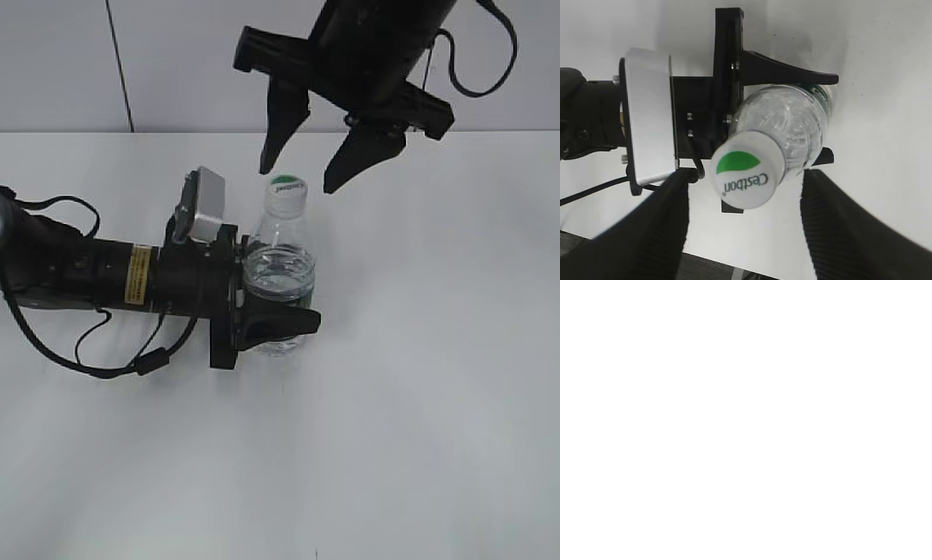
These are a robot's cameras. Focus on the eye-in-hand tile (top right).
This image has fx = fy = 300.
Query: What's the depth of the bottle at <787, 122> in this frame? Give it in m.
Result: 0.161 metres
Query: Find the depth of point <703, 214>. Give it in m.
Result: 0.376 metres
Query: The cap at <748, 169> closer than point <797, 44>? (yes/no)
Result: yes
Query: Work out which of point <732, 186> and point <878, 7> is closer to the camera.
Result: point <732, 186>
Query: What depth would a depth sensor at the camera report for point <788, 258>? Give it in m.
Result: 0.348 metres
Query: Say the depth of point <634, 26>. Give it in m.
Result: 0.333 metres
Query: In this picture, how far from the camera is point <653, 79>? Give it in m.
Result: 0.148 metres
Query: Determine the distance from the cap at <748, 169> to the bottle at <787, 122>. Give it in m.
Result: 0.049 metres
